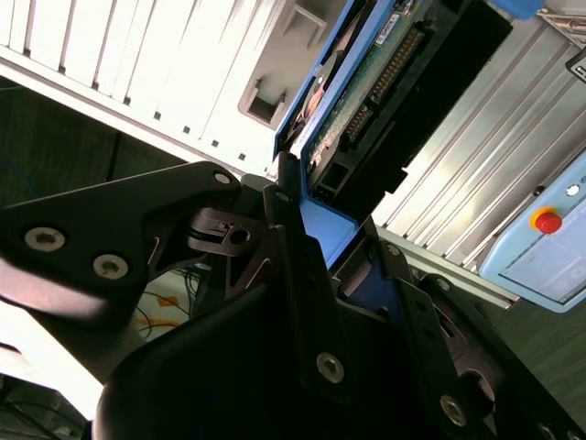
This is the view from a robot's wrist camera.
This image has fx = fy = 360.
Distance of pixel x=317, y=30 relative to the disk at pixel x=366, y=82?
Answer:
30.8 cm.
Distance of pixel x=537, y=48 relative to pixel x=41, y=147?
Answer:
153.8 cm.
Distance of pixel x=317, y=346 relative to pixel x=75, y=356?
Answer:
4.4 cm.
